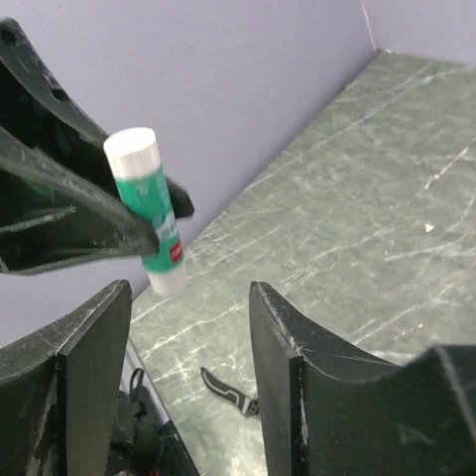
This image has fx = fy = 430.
[request] Looking at the image, how far left or right of the fingertips is the glue stick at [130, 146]? A rough figure will do. Use a full sentence.
[reply] The left/right gap between the gripper fingers and the glue stick measures 2 cm to the left.
[request] left or right for the small white cap at [169, 282]
Use a full sentence.
[reply] Relative to my fingers, the small white cap at [169, 282] is on my left.
